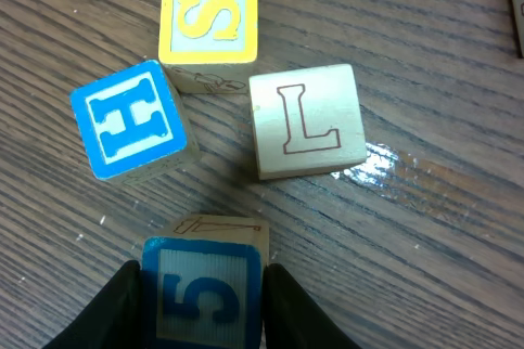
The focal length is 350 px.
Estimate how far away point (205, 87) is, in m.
0.13
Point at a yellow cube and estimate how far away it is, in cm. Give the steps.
Pixel: (208, 30)
Edges: (160, 33), (256, 33)
Apparent size = 256 - 160 = 96 px
Physical size: about 3.0 cm
Distance from the camera = focal length * physical size / apparent size = 350 * 3.0 / 96 = 10.9 cm
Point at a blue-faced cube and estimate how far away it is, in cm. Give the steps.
Pixel: (206, 256)
Edges: (142, 281), (260, 281)
Apparent size = 260 - 142 = 118 px
Physical size: about 2.8 cm
Distance from the camera = focal length * physical size / apparent size = 350 * 2.8 / 118 = 8.3 cm
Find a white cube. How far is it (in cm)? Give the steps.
Pixel: (305, 101)
Edges: (254, 129), (360, 114)
Apparent size = sqrt((360 - 254)^2 + (129 - 114)^2) = 107 px
Physical size: about 3.1 cm
Distance from the camera = focal length * physical size / apparent size = 350 * 3.1 / 107 = 10.1 cm
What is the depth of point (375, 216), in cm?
12.5
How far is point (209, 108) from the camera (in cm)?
13.6
